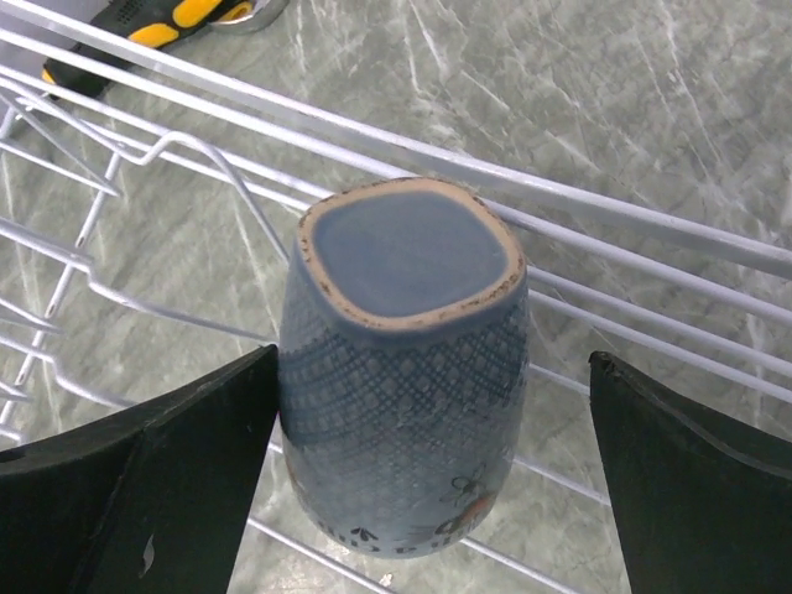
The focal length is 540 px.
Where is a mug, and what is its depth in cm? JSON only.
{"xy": [405, 302], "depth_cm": 9.9}
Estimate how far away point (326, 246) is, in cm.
10.5
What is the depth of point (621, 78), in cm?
20.8
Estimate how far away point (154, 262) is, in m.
0.238
